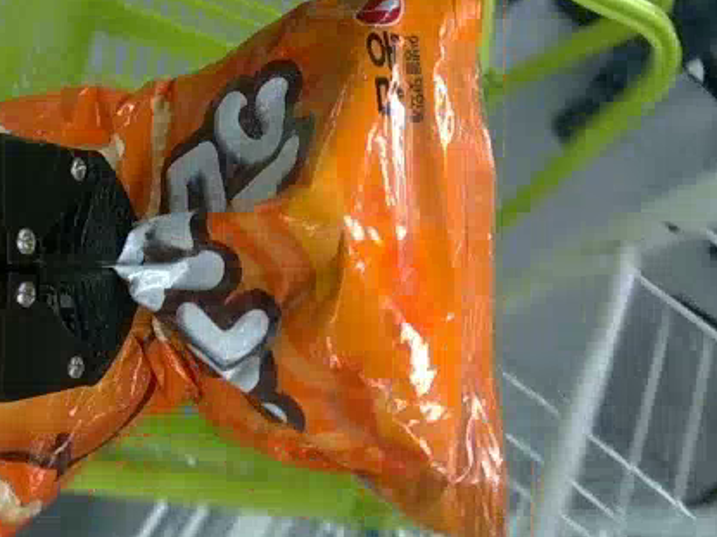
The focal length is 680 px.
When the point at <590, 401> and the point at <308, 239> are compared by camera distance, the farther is the point at <590, 401>.
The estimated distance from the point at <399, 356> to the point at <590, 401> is 14 cm.
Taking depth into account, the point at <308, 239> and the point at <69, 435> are 7 cm apart.
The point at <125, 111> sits 16 cm from the camera.
